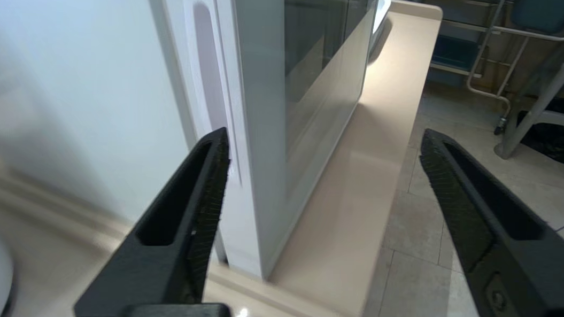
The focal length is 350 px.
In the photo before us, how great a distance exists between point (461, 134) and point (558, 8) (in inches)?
28.23

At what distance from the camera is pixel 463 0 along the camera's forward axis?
180.6cm

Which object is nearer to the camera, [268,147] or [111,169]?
[268,147]

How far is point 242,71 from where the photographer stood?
194 millimetres

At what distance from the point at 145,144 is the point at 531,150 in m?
2.143

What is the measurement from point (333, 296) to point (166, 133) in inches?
9.56

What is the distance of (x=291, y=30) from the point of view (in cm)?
24.4

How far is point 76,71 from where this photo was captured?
0.265 metres

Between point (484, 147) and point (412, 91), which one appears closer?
point (412, 91)

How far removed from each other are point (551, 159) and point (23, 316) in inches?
88.00

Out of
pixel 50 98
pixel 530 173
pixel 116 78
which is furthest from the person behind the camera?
pixel 530 173

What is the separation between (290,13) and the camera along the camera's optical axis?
0.770 feet

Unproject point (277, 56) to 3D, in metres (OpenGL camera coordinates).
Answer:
(-0.003, 0.069, -0.234)

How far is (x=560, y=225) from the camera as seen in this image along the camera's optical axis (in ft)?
4.918

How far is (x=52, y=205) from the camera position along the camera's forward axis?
447 millimetres

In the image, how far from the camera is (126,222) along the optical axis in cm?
41.9

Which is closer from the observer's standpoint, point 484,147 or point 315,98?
point 315,98

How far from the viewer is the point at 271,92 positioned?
241 millimetres

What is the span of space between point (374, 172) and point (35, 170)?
43.9 cm

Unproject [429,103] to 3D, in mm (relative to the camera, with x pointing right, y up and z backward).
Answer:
(908, 336, -2098)

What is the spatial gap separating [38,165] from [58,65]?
0.673 feet

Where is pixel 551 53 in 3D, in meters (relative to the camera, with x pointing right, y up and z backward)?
(1.333, 0.518, -1.650)

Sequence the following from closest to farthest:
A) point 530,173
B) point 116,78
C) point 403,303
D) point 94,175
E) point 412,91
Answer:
point 116,78
point 94,175
point 412,91
point 403,303
point 530,173
